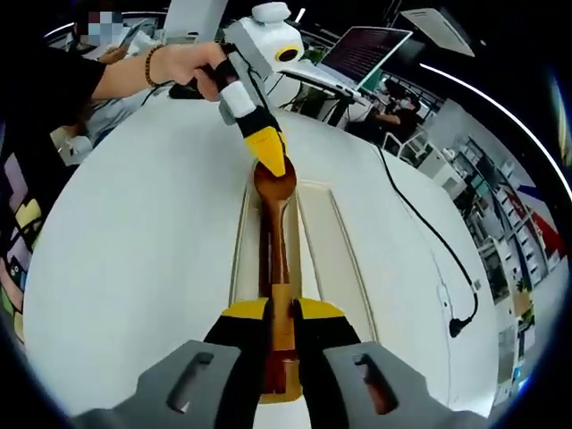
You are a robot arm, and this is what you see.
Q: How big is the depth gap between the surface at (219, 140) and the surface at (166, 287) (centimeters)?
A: It's 13.2cm farther away.
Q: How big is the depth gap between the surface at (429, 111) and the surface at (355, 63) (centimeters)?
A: It's 304.4cm farther away.
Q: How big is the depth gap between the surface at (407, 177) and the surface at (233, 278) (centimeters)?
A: It's 32.1cm farther away.
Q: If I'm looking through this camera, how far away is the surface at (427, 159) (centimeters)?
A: Close to 233.5cm.
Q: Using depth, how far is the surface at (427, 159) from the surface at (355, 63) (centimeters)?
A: Straight line: 297.7cm.
